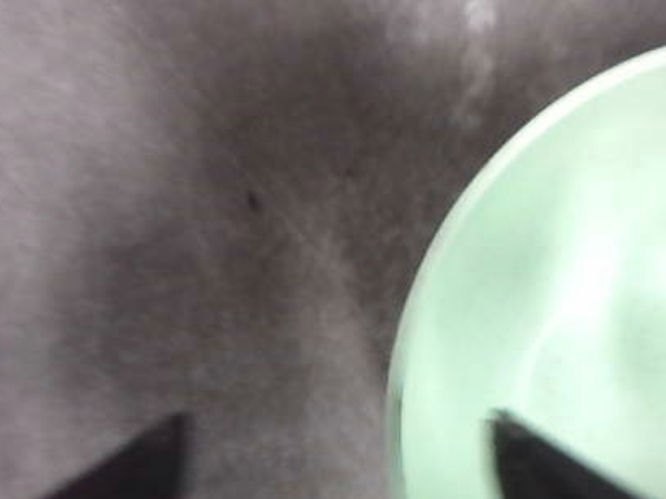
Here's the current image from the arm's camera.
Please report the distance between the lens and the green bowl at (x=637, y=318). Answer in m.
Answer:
About 0.203 m from the camera.
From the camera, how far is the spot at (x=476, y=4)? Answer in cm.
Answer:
Maybe 22.3 cm.
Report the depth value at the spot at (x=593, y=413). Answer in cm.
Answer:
Around 20.0 cm.
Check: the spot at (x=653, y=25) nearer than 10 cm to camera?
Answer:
no
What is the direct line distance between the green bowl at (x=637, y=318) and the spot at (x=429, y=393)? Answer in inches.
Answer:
3.2 in
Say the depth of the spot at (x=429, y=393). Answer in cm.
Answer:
Somewhere near 15.3 cm.
